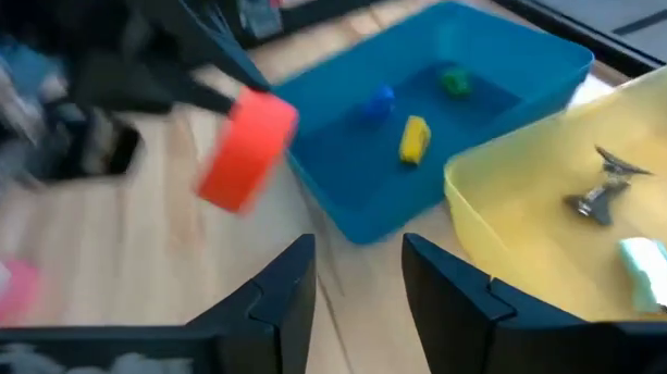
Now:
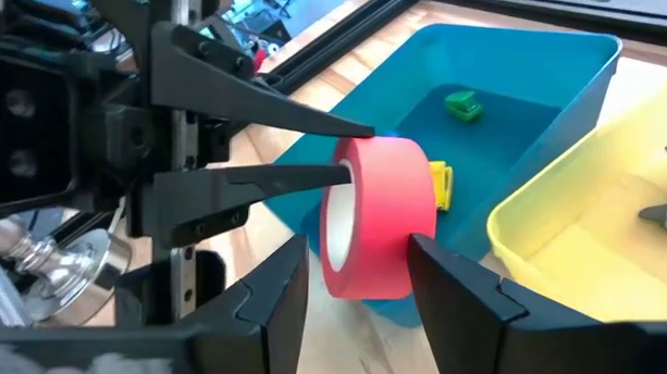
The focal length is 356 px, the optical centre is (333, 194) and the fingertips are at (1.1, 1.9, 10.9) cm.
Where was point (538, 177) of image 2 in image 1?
[495, 141]
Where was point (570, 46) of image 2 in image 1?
[554, 50]
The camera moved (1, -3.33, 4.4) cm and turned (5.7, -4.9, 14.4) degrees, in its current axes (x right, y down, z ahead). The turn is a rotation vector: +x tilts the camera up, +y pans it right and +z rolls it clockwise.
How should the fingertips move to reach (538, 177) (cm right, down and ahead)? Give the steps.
Same point in image 1: (495, 141)
Lens distortion: small
Corrected for the turn = (495, 141) rotated by (-5.7, 4.9, -14.4) degrees = (515, 132)
Parallax in y = 132 - 177 = -45 px
Pixels from centre = 132 - 194 = -62 px
Depth = (focal length × move down - pixels from centre × move ahead) / parallax = (356 × (-3.33) - (-62) × 4.4) / (-45) = (-1185.48 - (-272.8)) / (-45) = -912.68 / (-45) = 20.3 cm
Right of the camera ≈ 11.8 cm
Down from the camera ≈ -1.0 cm
Offset = (right, down, depth) - fingertips = (11.8, -1.0, 20.3) - (1.1, 1.9, 10.9) = (10.7, -2.9, 9.4) cm
Would the fingertips close on that exact spot? no
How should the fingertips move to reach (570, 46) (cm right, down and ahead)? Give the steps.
Same point in image 1: (554, 50)
Lens distortion: small
Corrected for the turn = (554, 50) rotated by (-5.7, 4.9, -14.4) degrees = (548, 29)
Parallax in x = 548 - 570 = -22 px
Pixels from centre = 548 - 333 = 215 px
Depth = (focal length × move right - pixels from centre × move ahead) / parallax = (356 × 1 - 215 × 4.4) / (-22) = (356 - 946) / (-22) = -590 / (-22) = 26.8 cm
Right of the camera ≈ 18.1 cm
Down from the camera ≈ -11.4 cm
Offset = (right, down, depth) - fingertips = (18.1, -11.4, 26.8) - (1.1, 1.9, 10.9) = (17.0, -13.3, 15.9) cm
Would the fingertips close on that exact spot? no
